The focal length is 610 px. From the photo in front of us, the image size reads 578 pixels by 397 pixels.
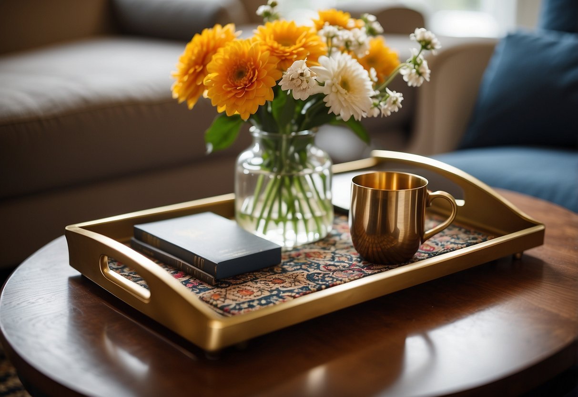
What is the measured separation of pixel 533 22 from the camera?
3.14 meters

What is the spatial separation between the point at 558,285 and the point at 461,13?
119 inches

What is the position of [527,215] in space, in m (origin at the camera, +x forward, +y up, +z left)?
(0.88, -0.03, -0.34)

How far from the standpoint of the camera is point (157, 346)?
1.96ft

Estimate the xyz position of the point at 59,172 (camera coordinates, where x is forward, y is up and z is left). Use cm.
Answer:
(139, 6, 52)

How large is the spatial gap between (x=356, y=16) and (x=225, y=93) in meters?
1.63

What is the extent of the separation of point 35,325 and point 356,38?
1.77ft

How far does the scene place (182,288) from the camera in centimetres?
60

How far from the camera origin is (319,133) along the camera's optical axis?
2.15 metres

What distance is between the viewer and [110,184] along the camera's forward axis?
151cm

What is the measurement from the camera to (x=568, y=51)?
61.4 inches

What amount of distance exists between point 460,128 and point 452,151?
0.08 m

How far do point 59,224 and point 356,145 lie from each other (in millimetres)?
1088

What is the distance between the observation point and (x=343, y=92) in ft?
2.41

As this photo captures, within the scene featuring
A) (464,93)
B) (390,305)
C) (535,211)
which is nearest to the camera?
(390,305)

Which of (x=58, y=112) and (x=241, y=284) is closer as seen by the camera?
(x=241, y=284)

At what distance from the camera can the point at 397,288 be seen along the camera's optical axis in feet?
2.27

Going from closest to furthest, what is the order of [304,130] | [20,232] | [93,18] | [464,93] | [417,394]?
[417,394], [304,130], [20,232], [464,93], [93,18]

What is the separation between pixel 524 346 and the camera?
59 cm

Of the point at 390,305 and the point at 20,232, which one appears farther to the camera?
the point at 20,232

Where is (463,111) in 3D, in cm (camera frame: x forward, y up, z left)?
(182, 26, -52)

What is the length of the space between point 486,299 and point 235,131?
1.39 feet

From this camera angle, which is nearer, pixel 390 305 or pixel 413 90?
pixel 390 305
